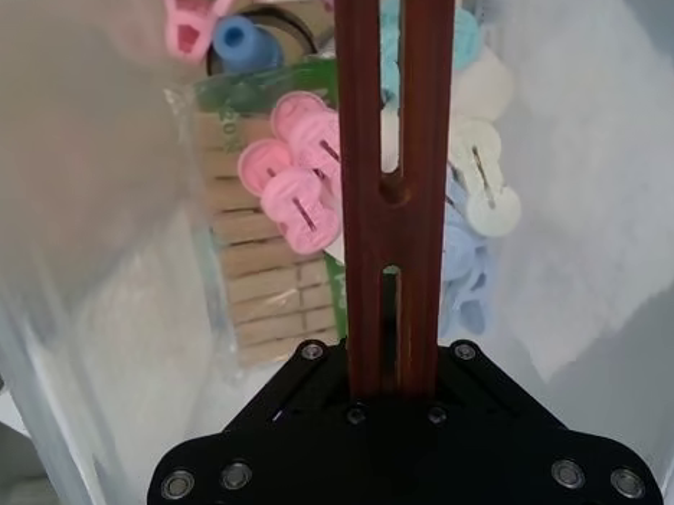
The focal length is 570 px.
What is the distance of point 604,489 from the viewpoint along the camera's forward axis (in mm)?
108

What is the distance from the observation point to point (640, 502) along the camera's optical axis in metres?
0.11

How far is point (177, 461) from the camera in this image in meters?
0.12

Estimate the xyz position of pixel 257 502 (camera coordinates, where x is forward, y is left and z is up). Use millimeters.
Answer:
(107, 15, -46)

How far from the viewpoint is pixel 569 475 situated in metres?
0.11

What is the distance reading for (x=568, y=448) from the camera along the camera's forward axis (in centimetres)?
11.6

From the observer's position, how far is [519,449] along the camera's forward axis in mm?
116

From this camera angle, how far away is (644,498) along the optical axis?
0.348 ft

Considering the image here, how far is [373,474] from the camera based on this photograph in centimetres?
11.2

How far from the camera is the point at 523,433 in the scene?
0.12 meters
